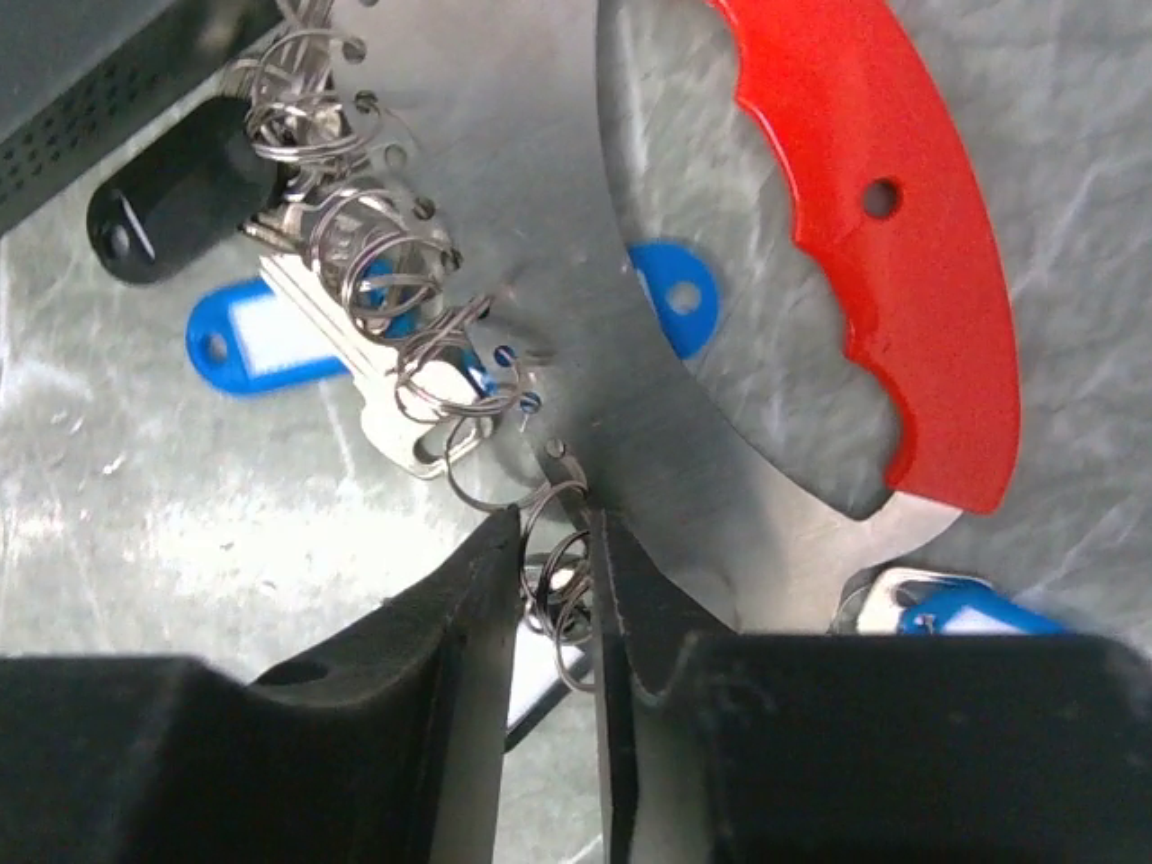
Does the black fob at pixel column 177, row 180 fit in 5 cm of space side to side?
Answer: Yep
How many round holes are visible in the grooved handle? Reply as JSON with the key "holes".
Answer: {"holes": 1}
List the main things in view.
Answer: Metal key holder, wire rings, keys, plastic tags, gripper jaws
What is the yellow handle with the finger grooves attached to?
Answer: The handle with finger grooves is red, not yellow, and it is attached to a flat metal plate.
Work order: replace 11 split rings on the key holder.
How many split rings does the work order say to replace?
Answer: 11 split rings
